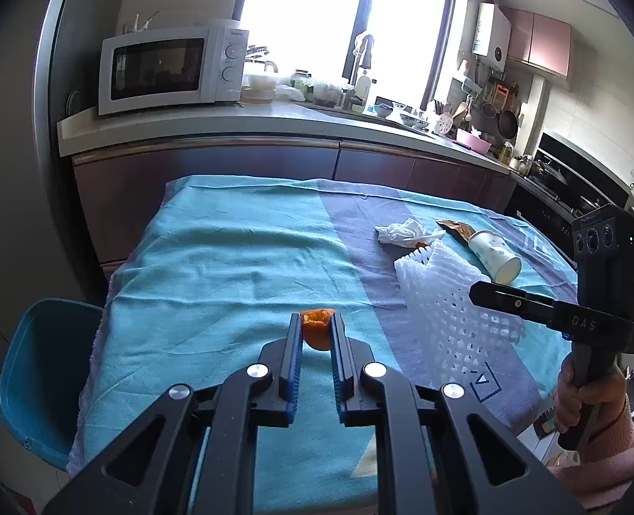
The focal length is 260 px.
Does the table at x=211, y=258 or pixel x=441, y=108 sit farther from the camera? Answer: Farther: pixel x=441, y=108
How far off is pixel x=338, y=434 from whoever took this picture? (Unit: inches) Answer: I'd say 5.7 inches.
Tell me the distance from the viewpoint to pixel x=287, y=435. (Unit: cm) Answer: Maybe 13.7 centimeters.
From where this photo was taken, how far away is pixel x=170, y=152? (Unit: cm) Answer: 48.3 centimeters, roughly.
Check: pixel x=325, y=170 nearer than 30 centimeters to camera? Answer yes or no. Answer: No
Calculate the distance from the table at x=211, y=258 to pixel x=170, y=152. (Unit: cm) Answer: About 40.0 centimeters.
